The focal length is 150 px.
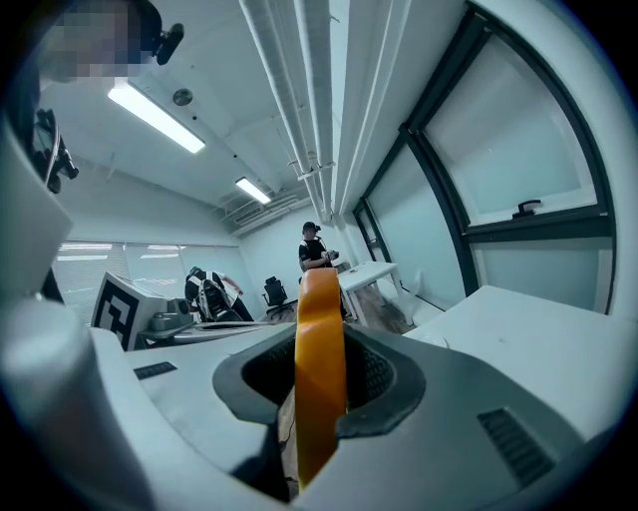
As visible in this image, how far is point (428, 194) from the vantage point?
1.02 m

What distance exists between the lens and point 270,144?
216.3 cm

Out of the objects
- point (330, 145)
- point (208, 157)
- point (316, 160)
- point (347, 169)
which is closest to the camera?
point (330, 145)

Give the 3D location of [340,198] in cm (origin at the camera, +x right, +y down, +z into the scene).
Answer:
(36.4, -102.5, 267.3)

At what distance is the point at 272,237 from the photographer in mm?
4473

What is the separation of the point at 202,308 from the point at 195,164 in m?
2.39

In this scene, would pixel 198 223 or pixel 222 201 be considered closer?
pixel 198 223

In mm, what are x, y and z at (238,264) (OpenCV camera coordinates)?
(-2391, 331, 4080)

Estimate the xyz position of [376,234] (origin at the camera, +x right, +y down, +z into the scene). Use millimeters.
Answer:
(921, -325, 2400)

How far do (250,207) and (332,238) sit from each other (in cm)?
251.4

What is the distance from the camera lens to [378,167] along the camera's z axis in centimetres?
144.6

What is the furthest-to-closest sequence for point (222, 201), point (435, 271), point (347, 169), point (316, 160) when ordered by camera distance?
point (222, 201), point (347, 169), point (316, 160), point (435, 271)

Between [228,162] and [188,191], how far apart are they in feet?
3.71

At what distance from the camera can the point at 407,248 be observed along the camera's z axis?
174.5 centimetres

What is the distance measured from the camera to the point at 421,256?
1495mm

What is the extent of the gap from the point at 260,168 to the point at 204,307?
2.65m

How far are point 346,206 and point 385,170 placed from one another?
128.1cm

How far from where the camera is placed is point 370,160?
4.052ft

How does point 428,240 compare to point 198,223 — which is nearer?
point 428,240

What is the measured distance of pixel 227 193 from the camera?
3.18 meters

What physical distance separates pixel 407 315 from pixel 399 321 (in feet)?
0.61

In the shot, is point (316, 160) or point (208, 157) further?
point (208, 157)

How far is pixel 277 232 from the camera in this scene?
4.47 metres
